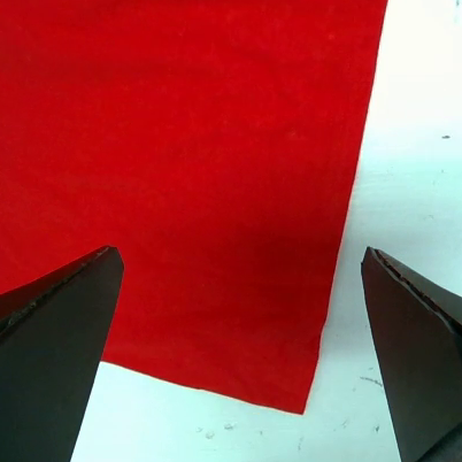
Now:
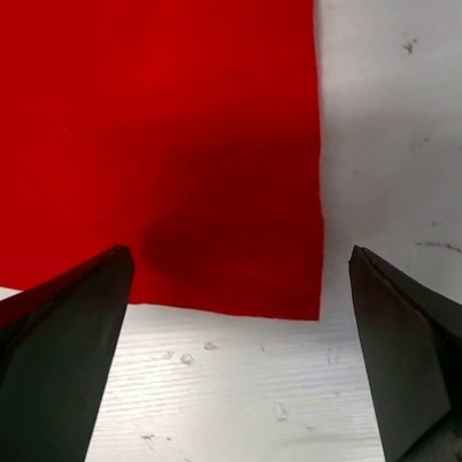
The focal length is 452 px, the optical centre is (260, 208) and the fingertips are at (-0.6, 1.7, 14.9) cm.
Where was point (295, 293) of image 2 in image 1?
[291, 382]
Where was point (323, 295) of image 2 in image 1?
[312, 387]
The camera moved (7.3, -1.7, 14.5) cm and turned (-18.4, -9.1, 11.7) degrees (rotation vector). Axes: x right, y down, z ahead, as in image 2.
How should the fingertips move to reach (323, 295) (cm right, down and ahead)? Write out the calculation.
Same point in image 1: (312, 387)
Lens distortion: small
Without the rotation = (312, 387) rotated by (18.4, 9.1, -11.7) degrees = (401, 217)
Disparity in x = 401 - 323 = 78 px
Pixels from centre = 401 - 260 = 141 px
Depth = (focal length × move right - pixels from centre × move ahead) / disparity = (452 × 7.3 - 141 × 14.5) / 78 = (3299.6 - 2044.5) / 78 = 1255.1 / 78 = 16.1 cm
Right of the camera = (x - centre x) × depth / focal length = (323 - 260) × 16.1 / 452 = 2.2 cm
Down from the camera = (y - centre y) × depth / focal length = (295 - 208) × 16.1 / 452 = 3.1 cm
Offset = (right, down, depth) - fingertips = (2.2, 3.1, 16.1) - (-0.6, 1.7, 14.9) = (2.8, 1.4, 1.2) cm
Is that point where the fingertips would close? no
